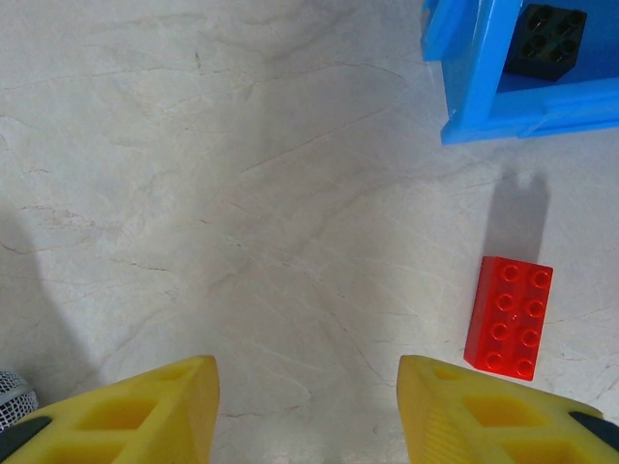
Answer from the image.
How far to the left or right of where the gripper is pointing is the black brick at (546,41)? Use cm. Right by 13.5 cm.
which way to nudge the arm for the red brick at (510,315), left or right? Right.
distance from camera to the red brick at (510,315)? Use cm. ~20.5 cm.
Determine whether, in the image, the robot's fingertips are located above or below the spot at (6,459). Above.
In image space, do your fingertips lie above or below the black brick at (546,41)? Below.
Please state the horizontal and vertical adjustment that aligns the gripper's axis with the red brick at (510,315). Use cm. Right by 11.2 cm / down by 5.8 cm.
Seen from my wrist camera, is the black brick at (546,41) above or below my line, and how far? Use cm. Up by 7.7 cm.
